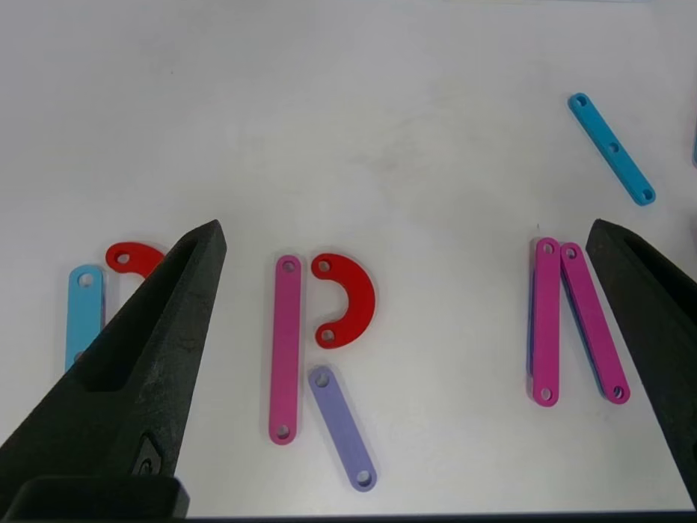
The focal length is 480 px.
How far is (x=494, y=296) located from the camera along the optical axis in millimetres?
372

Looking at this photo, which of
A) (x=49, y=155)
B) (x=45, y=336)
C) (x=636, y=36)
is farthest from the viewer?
(x=636, y=36)

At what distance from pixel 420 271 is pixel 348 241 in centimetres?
6.0

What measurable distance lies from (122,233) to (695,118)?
0.52m

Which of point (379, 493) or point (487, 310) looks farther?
point (487, 310)

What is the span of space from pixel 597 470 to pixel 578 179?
23.5 cm

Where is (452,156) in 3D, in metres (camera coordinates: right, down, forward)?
(0.088, -0.088, 0.398)

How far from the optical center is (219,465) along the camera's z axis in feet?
1.05

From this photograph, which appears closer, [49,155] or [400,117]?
[49,155]

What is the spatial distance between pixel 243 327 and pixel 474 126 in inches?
9.94

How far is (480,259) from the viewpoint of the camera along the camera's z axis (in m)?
0.38

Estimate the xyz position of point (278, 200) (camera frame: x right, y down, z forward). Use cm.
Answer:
(-5.2, -4.6, 36.9)

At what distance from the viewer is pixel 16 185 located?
345mm

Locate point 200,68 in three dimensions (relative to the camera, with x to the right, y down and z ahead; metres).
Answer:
(-0.117, -0.153, 0.387)

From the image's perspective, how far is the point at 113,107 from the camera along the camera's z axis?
369 mm

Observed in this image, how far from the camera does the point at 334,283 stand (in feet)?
1.18

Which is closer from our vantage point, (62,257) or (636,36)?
(62,257)

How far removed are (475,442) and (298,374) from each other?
0.448 ft

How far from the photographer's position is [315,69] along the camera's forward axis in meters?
0.40

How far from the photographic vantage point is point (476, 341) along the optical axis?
36.2 cm

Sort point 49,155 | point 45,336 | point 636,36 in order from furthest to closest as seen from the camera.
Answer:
point 636,36 > point 49,155 > point 45,336

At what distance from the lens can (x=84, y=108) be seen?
0.37 metres

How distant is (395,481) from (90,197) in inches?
11.51
